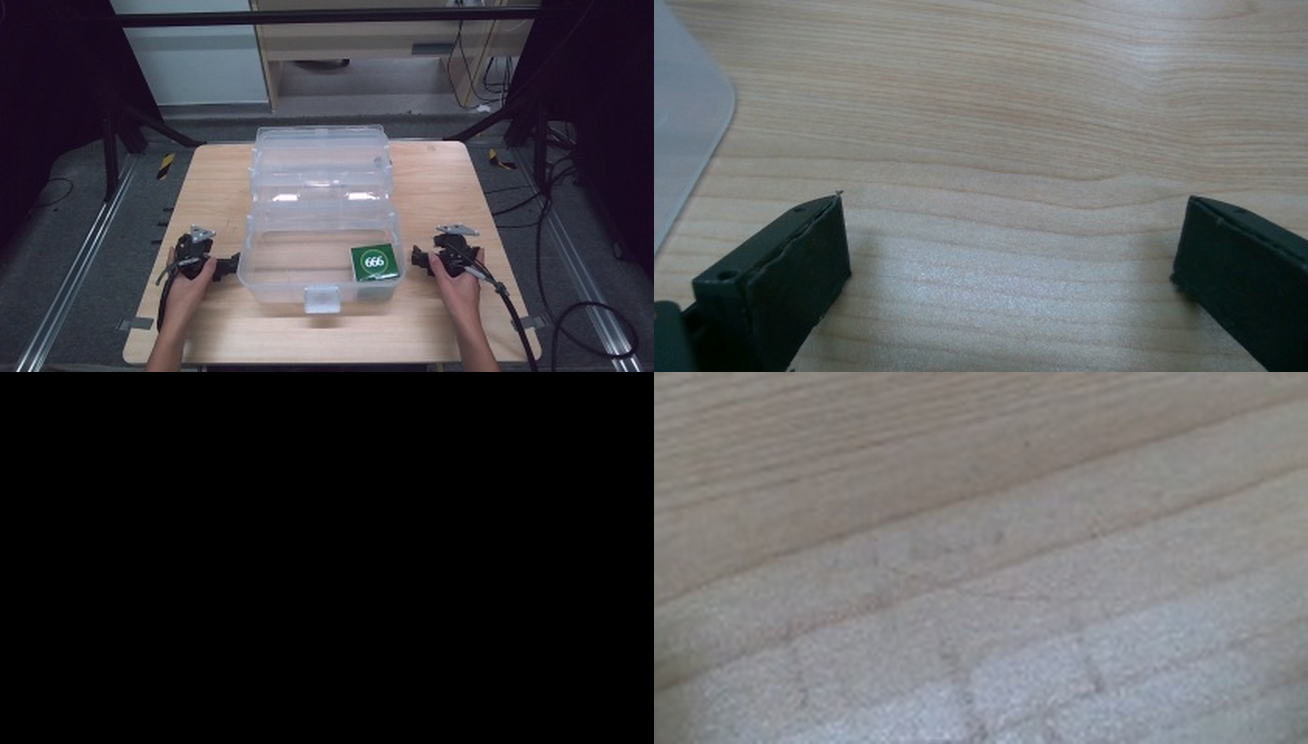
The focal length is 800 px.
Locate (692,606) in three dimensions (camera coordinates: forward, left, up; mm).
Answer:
(104, 39, -6)

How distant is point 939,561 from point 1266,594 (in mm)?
44

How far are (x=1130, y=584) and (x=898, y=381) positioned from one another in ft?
0.152

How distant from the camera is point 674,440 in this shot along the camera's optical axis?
4.52 inches

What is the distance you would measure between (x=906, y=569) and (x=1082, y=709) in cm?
3.0

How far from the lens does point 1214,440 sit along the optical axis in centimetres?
12.0

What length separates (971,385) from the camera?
121mm

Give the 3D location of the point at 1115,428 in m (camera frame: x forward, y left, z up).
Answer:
(0.120, -0.020, 0.019)

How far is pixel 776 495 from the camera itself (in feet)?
0.368

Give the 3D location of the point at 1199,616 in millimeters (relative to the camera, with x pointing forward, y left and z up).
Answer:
(108, -29, -8)

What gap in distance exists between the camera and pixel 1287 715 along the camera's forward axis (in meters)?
0.103

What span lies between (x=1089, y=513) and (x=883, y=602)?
0.031 m

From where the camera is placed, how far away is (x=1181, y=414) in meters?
0.121

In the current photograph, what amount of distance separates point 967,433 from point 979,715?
0.042 m

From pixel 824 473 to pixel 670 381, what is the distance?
3.0 centimetres

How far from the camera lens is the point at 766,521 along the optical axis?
11.0 centimetres

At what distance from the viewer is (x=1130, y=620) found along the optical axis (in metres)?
0.107

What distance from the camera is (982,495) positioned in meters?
0.114
